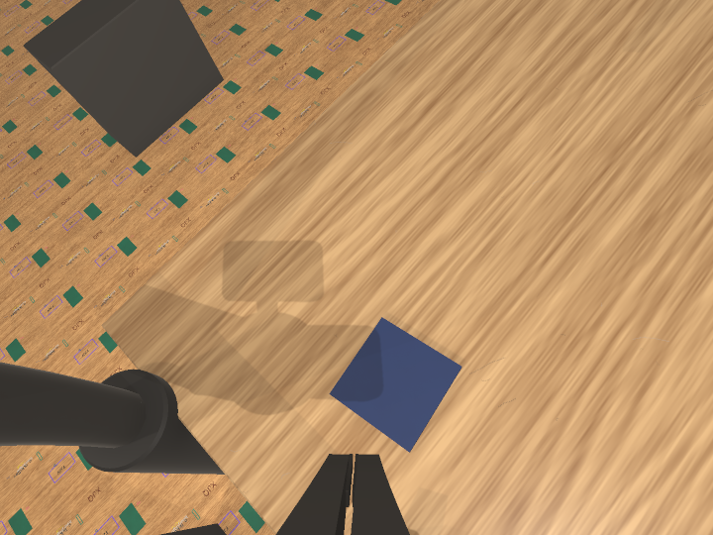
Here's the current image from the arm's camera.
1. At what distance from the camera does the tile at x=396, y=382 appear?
Somewhere near 404 millimetres.
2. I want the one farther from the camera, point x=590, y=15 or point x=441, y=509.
My answer is point x=590, y=15.
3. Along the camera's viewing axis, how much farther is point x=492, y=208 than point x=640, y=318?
68 millimetres, approximately.
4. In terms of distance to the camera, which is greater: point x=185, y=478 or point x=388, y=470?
Point x=185, y=478.
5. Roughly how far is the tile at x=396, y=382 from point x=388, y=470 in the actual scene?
Best guess: 71 millimetres.
